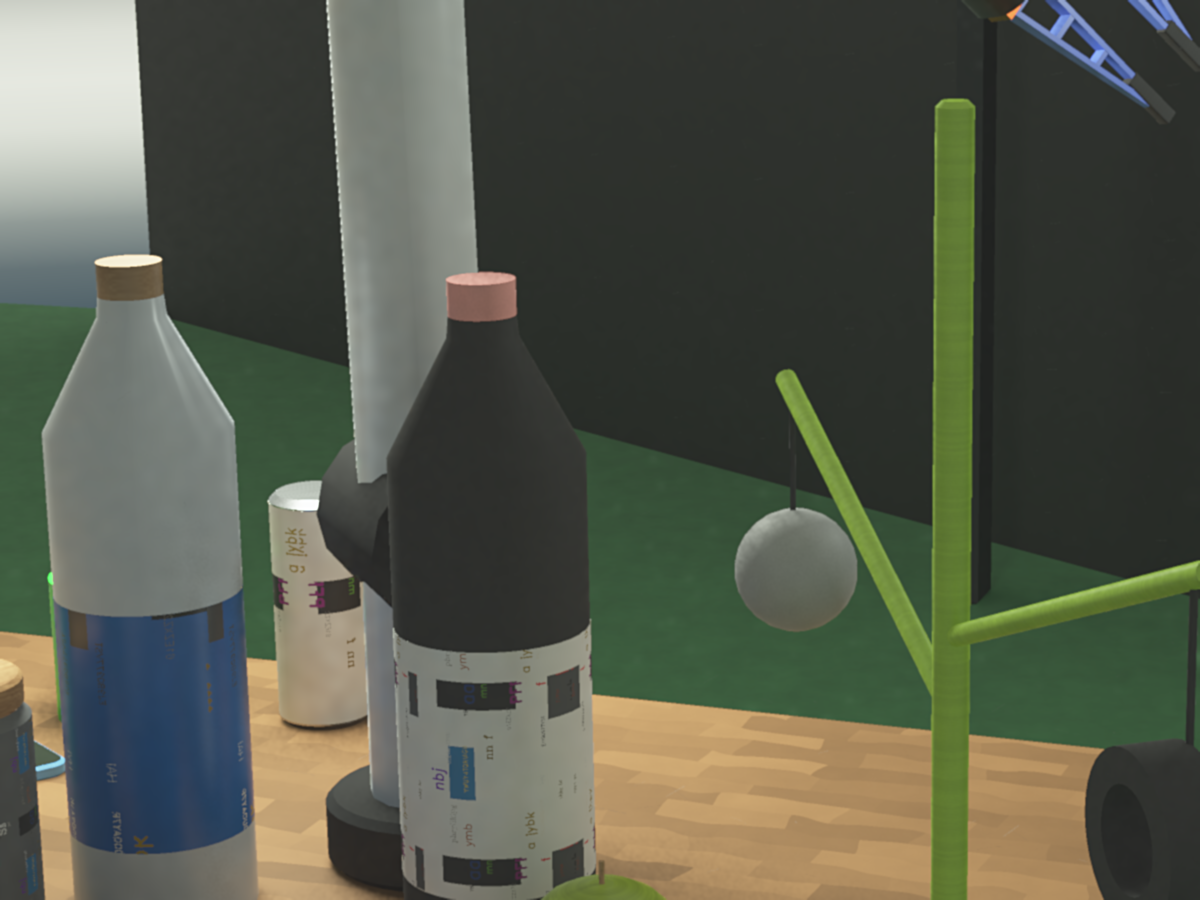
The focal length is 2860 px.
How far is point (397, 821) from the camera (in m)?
1.372
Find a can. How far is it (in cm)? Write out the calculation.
Location: (314, 619)
Endpoints: (312, 481), (324, 730)
Span in pixels = sqrt((324 - 312)**2 + (730 - 481)**2) = 249 px
Physical span ~ 14.0 cm
Distance = focal length * physical span / span in pixels = 2860 * 14.0 / 249 = 160.8 cm
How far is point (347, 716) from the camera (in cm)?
160.8
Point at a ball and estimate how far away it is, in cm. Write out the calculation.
Location: (796, 569)
Endpoints: (796, 508), (796, 630)
Span in pixels = 630 - 508 = 122 px
Physical span ~ 4.7 cm
Distance = focal length * physical span / span in pixels = 2860 * 4.7 / 122 = 110.2 cm
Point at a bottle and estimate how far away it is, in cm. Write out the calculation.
Location: (149, 610)
Endpoints: (52, 585), (241, 574)
Span in pixels = sqrt((241 - 52)**2 + (585 - 574)**2) = 189 px
Physical span ~ 8.6 cm
Distance = focal length * physical span / span in pixels = 2860 * 8.6 / 189 = 130.1 cm
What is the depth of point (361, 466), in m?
1.363
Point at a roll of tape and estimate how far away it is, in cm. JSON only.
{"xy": [1145, 821], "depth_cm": 82.3}
